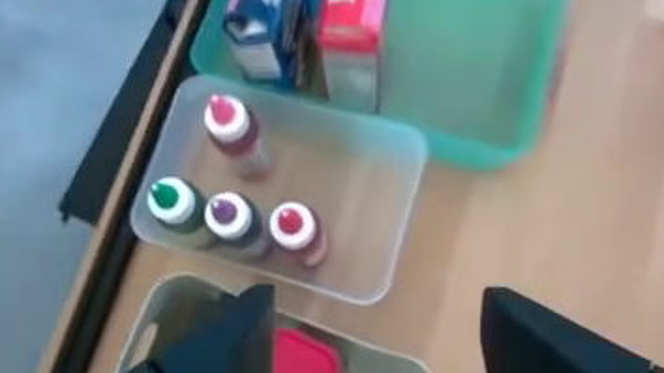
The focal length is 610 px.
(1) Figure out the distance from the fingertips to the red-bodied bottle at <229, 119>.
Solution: 30.6 centimetres
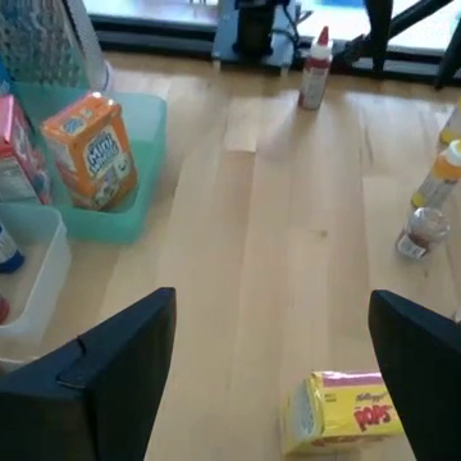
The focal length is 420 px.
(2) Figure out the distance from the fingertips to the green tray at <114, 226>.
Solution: 35.5 centimetres
